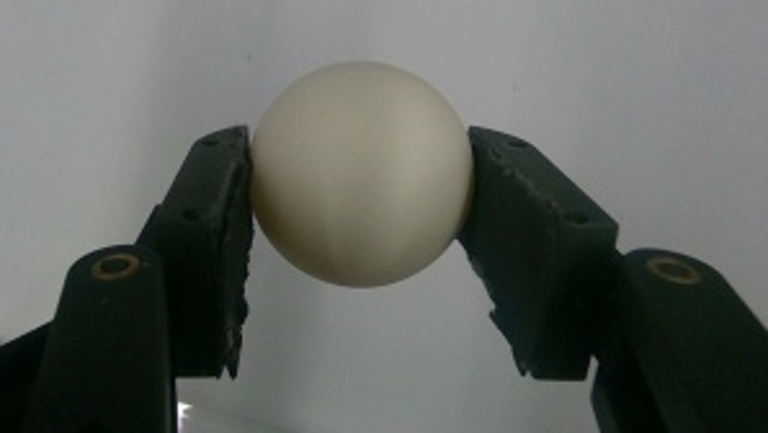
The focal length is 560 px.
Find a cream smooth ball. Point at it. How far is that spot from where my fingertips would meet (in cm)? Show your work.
Where the fingertips would meet: at (357, 174), depth ≈ 11.4 cm
Cream smooth ball: at (359, 140), depth ≈ 7.9 cm
Ahead = object depth - fingertip depth = 7.9 - 11.4 = -3.5 cm
Right of the fingertips ≈ -0.3 cm
Down from the fingertips ≈ -0.7 cm
Distance = sqrt(ahead^2 + right^2 + down^2) = sqrt((-3.5)^2 + (-0.3)^2 + (-0.7)^2) = 3.6 cm
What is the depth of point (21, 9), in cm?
31.4
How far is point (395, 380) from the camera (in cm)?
25.1
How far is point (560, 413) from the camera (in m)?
0.236
